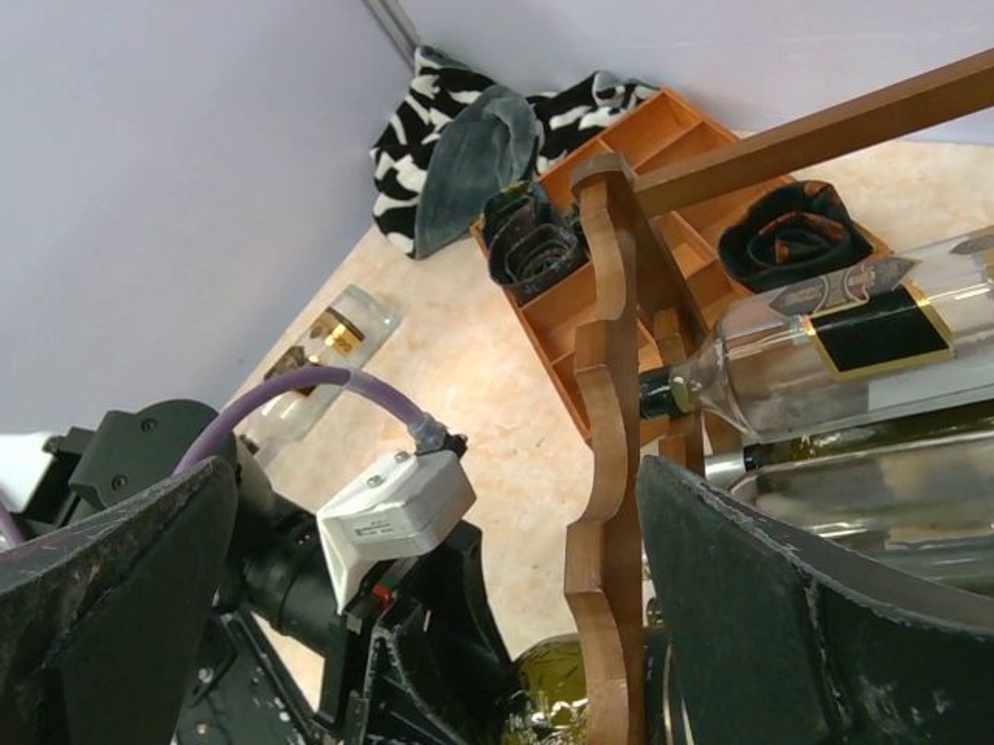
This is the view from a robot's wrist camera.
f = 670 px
Query: lateral offset of the labelled bottle at 959,322 from the gripper fingers, in inches? Use signs: + is right.
Result: +9
Query: gripper pushed 7.3 inches where it points... still short of the labelled bottle at 959,322? (Y/N)
Result: N
